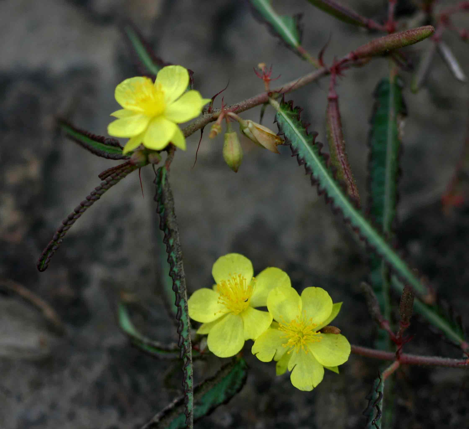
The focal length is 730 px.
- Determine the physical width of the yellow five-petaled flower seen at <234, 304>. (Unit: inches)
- 0.7in
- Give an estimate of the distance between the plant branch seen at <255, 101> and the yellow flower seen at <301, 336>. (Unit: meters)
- 0.046m
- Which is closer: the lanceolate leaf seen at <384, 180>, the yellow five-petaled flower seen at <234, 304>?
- the yellow five-petaled flower
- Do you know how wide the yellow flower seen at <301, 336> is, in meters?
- 0.019m
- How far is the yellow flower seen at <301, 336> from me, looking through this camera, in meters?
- 0.135m
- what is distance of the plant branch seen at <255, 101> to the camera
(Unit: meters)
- 0.142m
